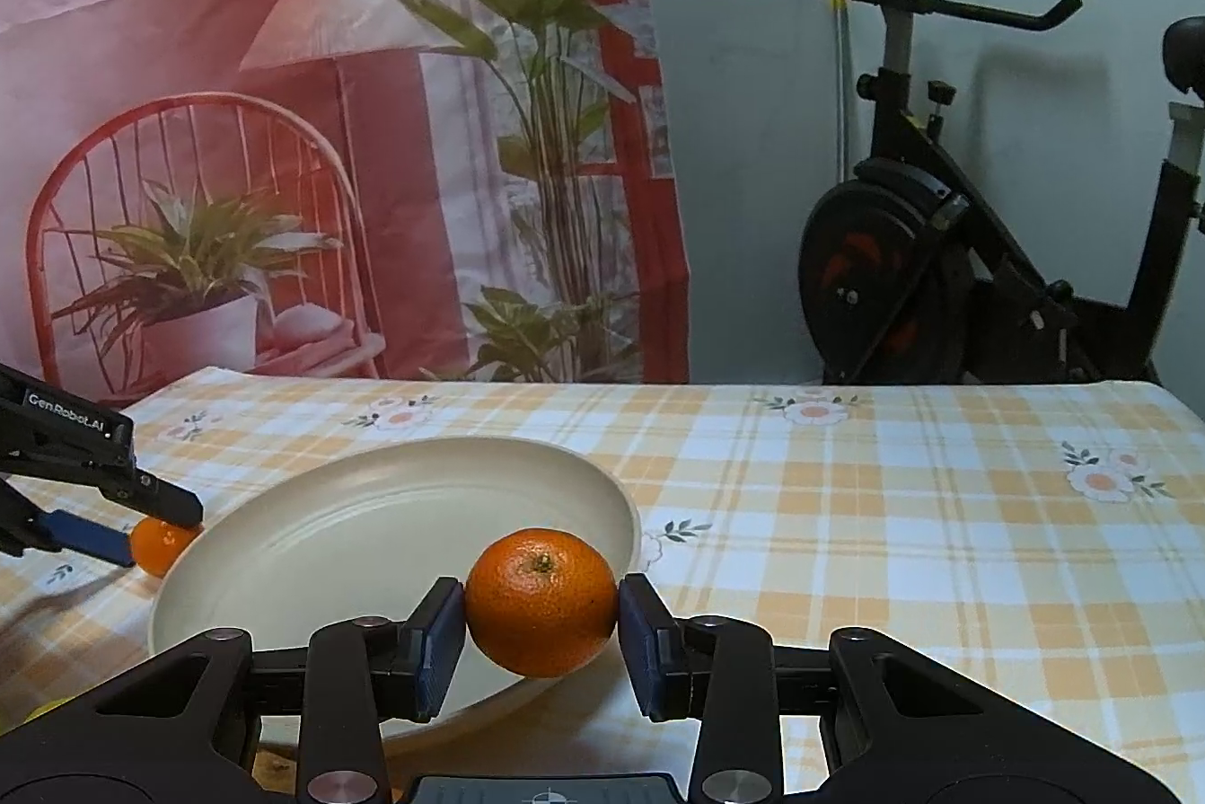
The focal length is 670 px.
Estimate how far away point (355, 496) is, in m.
0.325
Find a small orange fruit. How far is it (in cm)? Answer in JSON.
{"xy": [539, 590], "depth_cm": 13.0}
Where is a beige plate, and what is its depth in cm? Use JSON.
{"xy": [349, 537], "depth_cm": 30.2}
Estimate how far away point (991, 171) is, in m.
1.067
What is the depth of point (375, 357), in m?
0.824
